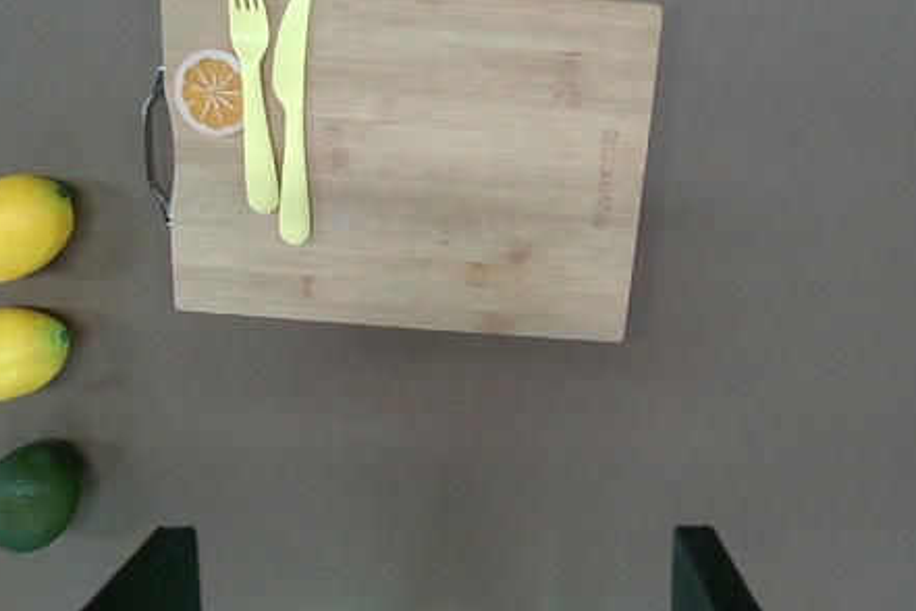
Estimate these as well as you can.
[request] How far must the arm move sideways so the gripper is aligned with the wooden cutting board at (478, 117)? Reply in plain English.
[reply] Something like 0.003 m right.
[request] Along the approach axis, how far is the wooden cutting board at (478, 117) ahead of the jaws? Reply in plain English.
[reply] The wooden cutting board at (478, 117) is 0.391 m ahead.
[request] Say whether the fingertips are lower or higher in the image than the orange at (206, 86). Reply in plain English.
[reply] The fingertips are lower in the image.
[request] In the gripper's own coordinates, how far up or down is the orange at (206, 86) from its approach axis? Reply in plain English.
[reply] The up/down move of the end effector in its own frame that lines it up with the orange at (206, 86) is 0.131 m up.
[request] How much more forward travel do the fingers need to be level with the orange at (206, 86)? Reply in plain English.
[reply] That'd be 0.381 m.
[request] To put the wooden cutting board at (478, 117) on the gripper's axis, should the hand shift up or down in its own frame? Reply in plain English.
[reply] To aim directly at the wooden cutting board at (478, 117), the end effector must shift, in its own frame, up.
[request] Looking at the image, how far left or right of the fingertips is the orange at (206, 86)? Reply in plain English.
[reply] Best guess: 0.177 m left.
